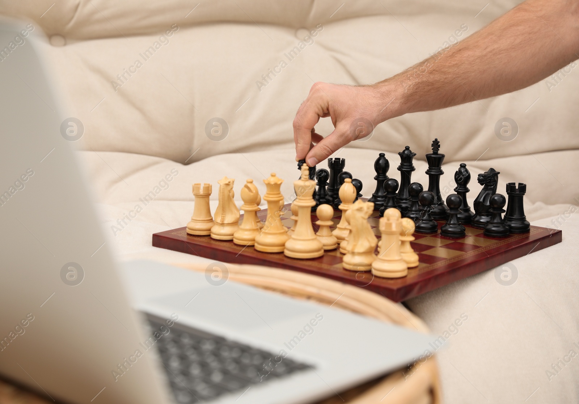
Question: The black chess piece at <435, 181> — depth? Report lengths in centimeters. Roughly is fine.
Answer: 96

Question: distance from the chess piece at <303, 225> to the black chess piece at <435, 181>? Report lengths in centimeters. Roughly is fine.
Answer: 22

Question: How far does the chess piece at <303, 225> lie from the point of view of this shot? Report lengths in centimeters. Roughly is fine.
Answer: 81

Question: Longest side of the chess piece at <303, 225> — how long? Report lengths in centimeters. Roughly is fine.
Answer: 9

